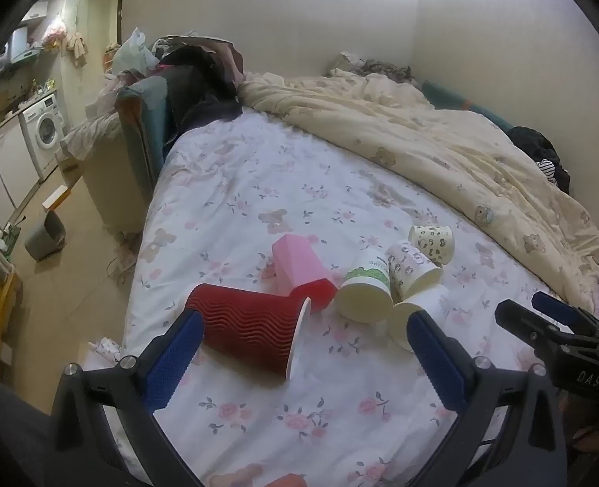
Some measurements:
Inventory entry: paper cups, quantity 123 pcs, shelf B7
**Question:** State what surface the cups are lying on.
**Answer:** They are lying on a bed covered with a pale floral sheet.

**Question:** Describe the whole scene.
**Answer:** Several cups lie on their sides on a bed, with a gripper's two fingers reaching in from the bottom of the view. A cream blanket is bunched up along the far side, and dark clothing and bags are piled near the top left. A washing machine is visible in the background on the left.

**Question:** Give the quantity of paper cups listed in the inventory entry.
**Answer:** 123 pcs

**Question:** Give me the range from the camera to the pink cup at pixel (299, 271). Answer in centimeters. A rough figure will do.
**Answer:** 27 cm

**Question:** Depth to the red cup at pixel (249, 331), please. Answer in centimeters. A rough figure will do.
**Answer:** 20 cm

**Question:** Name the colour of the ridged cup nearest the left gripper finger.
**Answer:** Dark red

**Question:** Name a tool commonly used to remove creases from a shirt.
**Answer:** An iron

